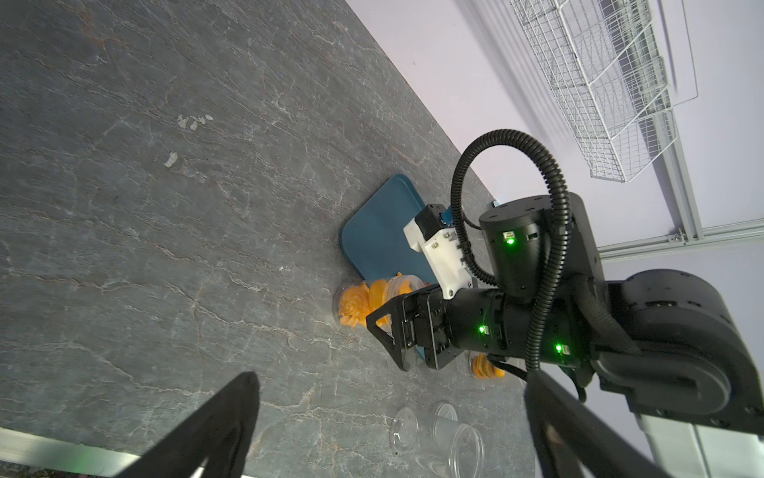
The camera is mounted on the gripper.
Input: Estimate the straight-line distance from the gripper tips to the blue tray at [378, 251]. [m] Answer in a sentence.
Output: The distance from the fingertips to the blue tray at [378, 251] is 0.358 m.
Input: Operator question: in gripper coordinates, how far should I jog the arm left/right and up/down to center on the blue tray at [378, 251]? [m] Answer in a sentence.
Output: The in-plane displacement from the gripper axis to the blue tray at [378, 251] amounts to 0.011 m to the left and 0.138 m down.
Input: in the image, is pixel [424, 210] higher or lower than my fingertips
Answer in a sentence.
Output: Pixel [424, 210] is higher in the image.
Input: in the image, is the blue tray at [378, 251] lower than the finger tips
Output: No.
